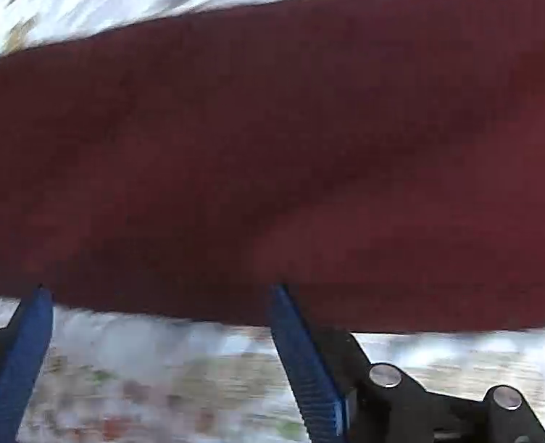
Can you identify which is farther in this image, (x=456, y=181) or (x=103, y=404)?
(x=103, y=404)

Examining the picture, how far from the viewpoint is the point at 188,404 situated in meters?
0.18

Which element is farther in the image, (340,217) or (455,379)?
(340,217)

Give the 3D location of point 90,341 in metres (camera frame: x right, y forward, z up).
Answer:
(-0.092, 0.212, -0.065)

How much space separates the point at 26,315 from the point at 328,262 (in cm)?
11.5

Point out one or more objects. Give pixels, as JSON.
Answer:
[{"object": "long maroon pants", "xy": [304, 143]}]

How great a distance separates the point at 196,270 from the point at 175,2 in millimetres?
189

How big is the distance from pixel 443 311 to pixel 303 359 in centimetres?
7.8

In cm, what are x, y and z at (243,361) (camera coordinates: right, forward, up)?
(-1.0, 17.6, -5.7)

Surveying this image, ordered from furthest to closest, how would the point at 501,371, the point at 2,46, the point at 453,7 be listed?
the point at 2,46
the point at 453,7
the point at 501,371

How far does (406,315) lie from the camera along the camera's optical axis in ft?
0.52

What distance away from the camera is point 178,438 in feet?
0.57

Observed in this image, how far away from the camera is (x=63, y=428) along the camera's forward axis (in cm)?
20.0

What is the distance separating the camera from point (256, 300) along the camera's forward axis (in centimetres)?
18.2

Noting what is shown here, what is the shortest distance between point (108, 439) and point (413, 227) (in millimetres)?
166

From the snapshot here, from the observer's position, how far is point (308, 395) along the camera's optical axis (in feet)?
0.30

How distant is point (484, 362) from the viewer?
0.464 ft

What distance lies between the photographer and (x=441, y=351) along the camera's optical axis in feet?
0.49
